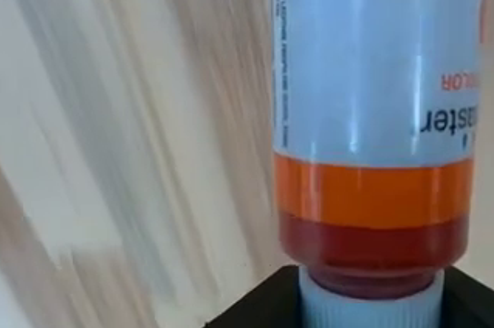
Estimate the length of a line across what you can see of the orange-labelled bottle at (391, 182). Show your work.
True span ≈ 3.2 cm
Endpoints: (276, 182), (471, 182)
Span in pixels = 471 - 276 = 195 px
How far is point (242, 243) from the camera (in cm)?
21.0
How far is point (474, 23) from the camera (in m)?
0.07
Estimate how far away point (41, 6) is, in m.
0.17
